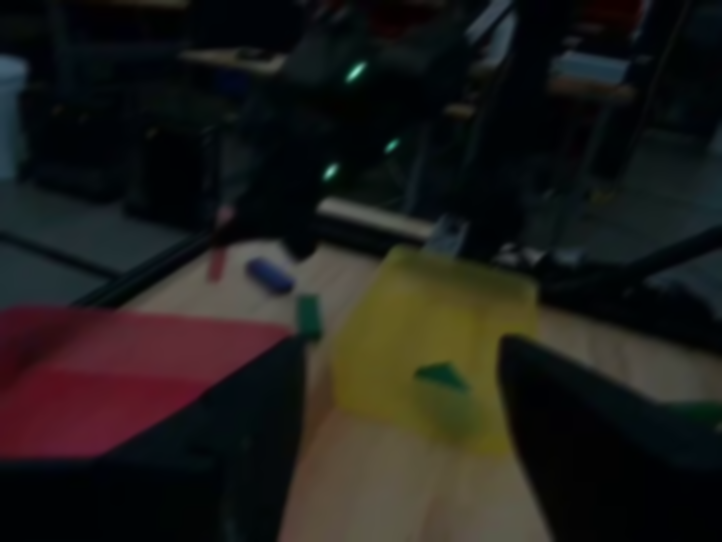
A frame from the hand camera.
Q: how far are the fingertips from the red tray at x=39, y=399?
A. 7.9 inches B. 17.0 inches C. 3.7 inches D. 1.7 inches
B.
